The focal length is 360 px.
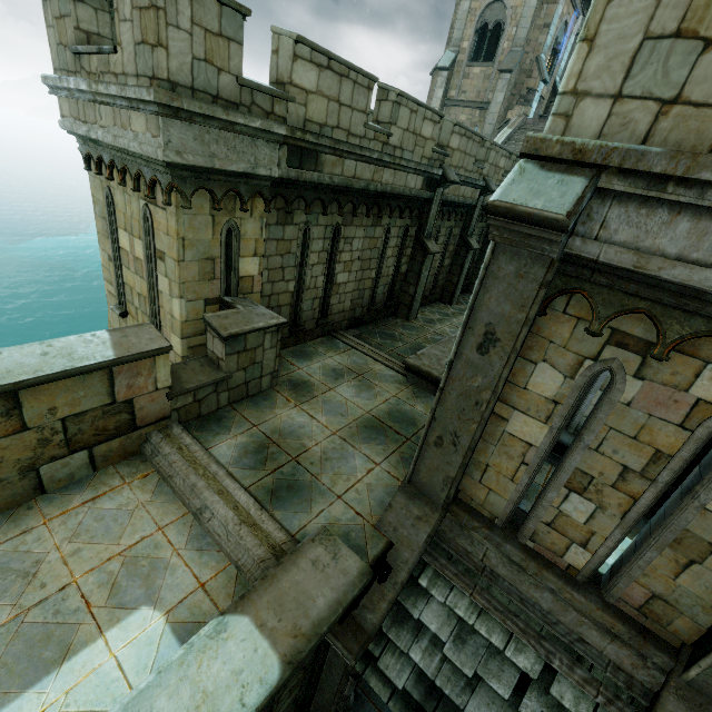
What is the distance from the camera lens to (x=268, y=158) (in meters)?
6.14

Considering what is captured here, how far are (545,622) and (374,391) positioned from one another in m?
4.78

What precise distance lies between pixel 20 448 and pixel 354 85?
7.88 m

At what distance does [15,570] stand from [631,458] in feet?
21.6

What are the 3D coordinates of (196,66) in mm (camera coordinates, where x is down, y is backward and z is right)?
(-3889, -4777, -2142)

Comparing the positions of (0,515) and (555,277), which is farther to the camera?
(0,515)

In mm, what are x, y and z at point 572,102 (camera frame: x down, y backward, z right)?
(-2040, -2869, 1744)

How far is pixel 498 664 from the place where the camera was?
442 centimetres

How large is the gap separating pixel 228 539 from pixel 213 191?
520cm

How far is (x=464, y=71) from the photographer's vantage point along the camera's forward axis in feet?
74.5

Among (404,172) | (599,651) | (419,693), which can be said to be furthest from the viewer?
(404,172)

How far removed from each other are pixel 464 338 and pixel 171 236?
4.96 metres

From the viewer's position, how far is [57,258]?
206 ft

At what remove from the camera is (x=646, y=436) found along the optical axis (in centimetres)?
333

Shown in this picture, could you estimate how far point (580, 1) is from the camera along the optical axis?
22.0 meters

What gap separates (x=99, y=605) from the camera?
3.78 metres

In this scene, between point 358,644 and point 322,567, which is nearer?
point 322,567

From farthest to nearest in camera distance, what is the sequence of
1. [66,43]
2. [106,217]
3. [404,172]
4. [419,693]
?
[404,172]
[106,217]
[66,43]
[419,693]

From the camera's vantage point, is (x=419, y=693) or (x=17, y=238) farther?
(x=17, y=238)

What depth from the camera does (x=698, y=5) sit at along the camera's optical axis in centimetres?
235

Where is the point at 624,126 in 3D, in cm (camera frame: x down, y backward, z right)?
(-175, -271, 205)

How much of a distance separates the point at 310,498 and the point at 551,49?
2884 cm

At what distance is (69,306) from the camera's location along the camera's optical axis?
53094mm
